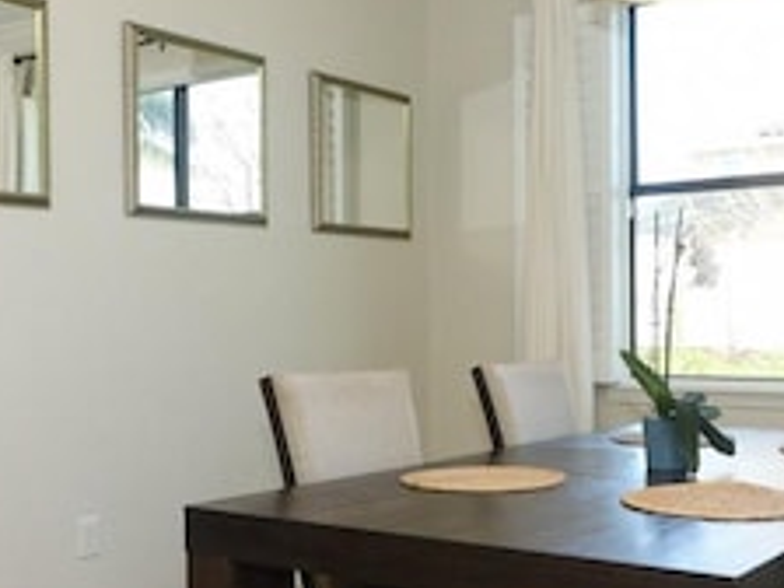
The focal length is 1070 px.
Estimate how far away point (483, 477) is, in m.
2.281
